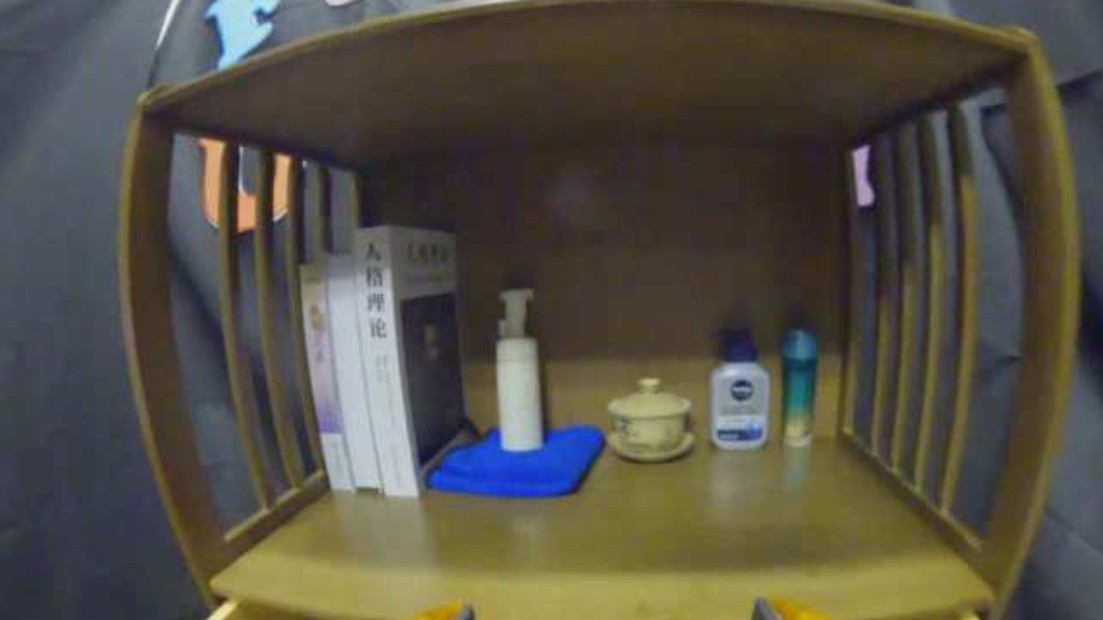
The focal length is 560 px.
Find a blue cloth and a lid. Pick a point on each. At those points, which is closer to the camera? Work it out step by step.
Blue cloth: pixel (480, 471), depth ≈ 49.6 cm
Lid: pixel (650, 402), depth ≈ 55.3 cm
Compare the depths: 49.6 < 55.3
Closer: blue cloth
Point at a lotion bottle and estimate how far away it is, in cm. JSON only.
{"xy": [518, 350], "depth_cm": 55.5}
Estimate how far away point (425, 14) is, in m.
0.209
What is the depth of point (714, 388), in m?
0.572
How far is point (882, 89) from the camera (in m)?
0.315
